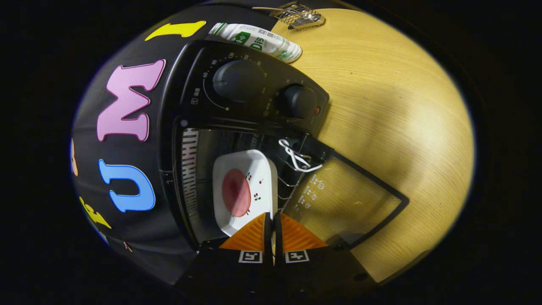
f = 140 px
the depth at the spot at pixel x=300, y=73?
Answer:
Estimated at 11 cm.
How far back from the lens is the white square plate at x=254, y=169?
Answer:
It's 18 cm away.
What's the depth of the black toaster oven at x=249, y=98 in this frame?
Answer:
It's 9 cm away.
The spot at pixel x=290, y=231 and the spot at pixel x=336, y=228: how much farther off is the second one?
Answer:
I'd say 7 cm.
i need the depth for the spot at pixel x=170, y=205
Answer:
The depth is 10 cm.
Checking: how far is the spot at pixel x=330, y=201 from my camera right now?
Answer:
Close to 19 cm.
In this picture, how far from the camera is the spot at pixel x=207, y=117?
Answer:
Depth: 9 cm.
